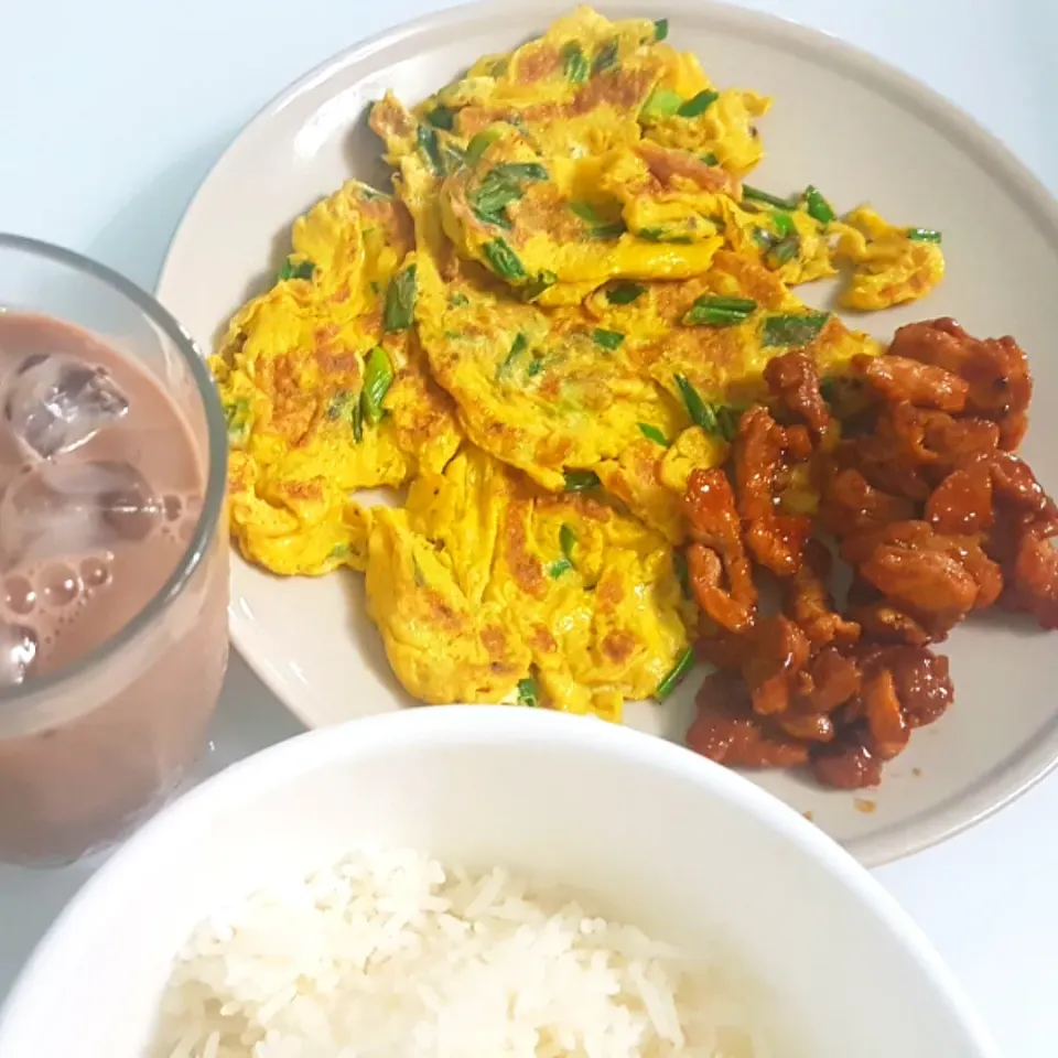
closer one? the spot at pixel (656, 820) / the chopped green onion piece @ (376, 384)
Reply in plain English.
The spot at pixel (656, 820) is closest.
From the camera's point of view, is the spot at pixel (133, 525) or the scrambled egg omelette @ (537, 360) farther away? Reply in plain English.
The scrambled egg omelette @ (537, 360) is deeper.
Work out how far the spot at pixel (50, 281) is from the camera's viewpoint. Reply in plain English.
Somewhere near 14.6 in.
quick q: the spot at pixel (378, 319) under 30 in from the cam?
Yes.
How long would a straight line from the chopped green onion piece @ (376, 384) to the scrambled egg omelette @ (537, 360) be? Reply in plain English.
Estimated: 1.6 in.
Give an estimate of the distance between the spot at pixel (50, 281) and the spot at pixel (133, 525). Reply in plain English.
My estimate is 2.1 in.
